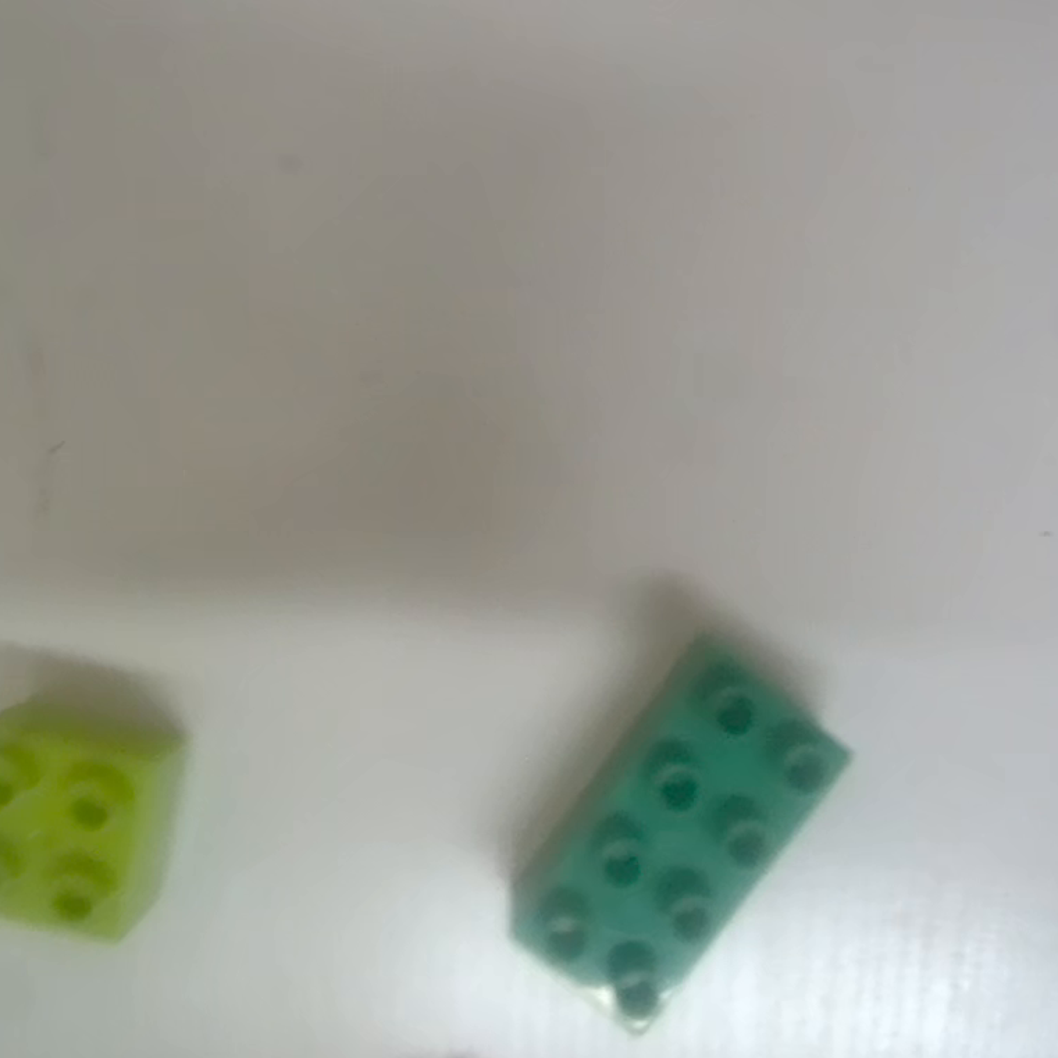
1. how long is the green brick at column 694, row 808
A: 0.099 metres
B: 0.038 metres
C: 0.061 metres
C
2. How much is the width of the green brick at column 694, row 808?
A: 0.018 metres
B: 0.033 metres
B
